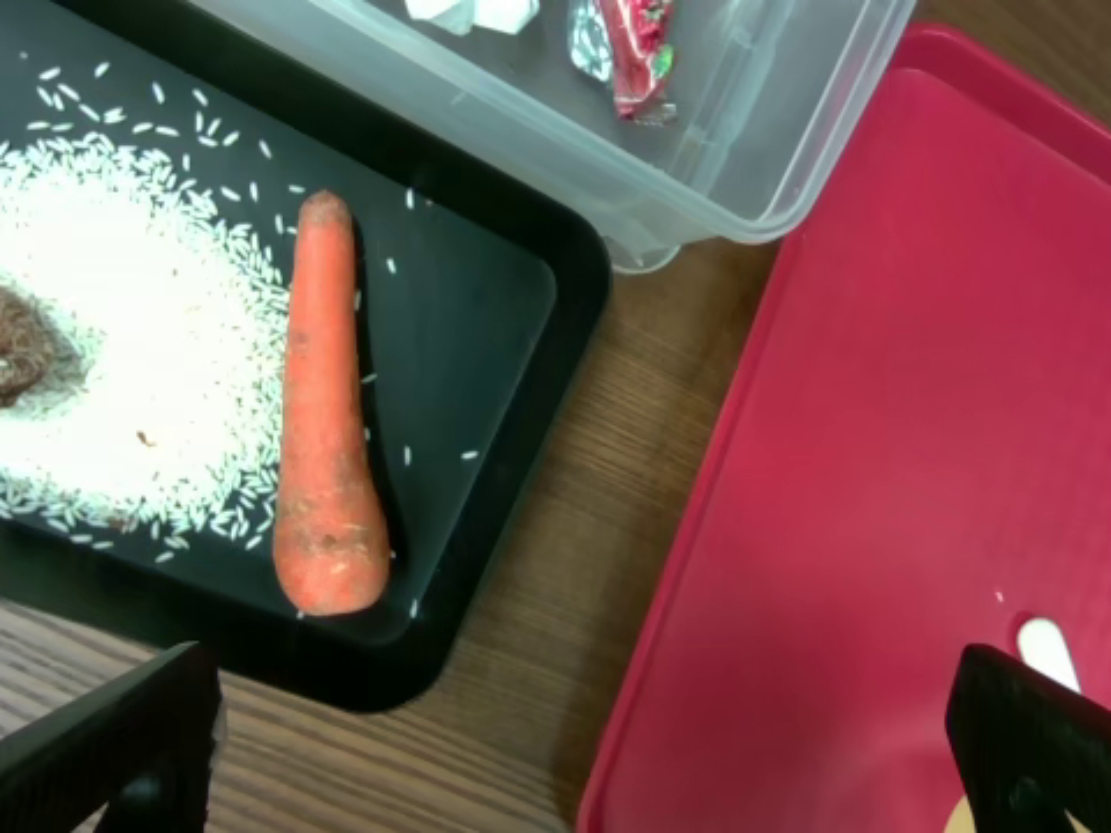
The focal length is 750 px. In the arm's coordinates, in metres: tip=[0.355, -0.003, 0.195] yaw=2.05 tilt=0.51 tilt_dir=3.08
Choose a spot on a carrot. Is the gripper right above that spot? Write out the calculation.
Carrot: pixel (329, 551)
Going straight down, the gripper lands at: (444, 491)
Offset right in the picture ≈ -0.040 m
Offset up in the picture ≈ -0.014 m
Picture right, in the arm's axes = (cos(yaw), sin(yaw)) = (cos(2.05), sin(2.05)) = (-0.461, 0.887)
Picture up, in the arm's axes = (-sin(yaw), cos(yaw)) = (-0.887, -0.461)
Move = offset right × picture right + offset up × picture up = -0.040 × (-0.461, 0.887) + (-0.014) × (-0.887, -0.461) = (0.031, -0.029) m
Target = tip + move = (0.355, -0.003) + (0.031, -0.029) = (0.386, -0.032) m
Distance to move = √(0.031² + (-0.029)²) = 0.042 m
Lined up (within 0.02 m)? 0.042 ≥ 0.02, so no
